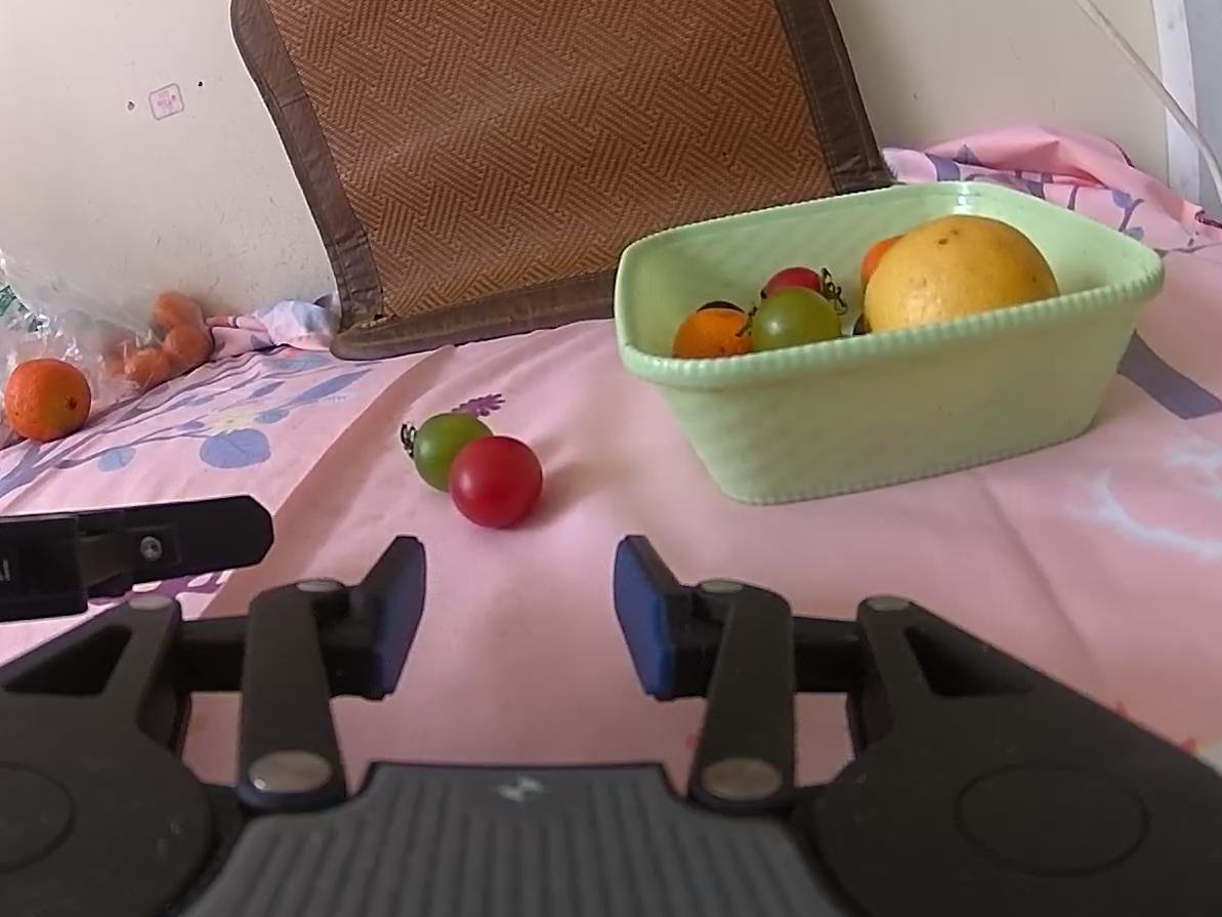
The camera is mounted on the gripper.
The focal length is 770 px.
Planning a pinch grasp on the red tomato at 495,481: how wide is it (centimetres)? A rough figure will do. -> 3
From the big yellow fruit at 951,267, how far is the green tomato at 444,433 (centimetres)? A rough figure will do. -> 17
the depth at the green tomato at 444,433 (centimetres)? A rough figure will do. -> 27
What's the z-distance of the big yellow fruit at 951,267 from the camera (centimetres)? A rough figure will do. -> 18
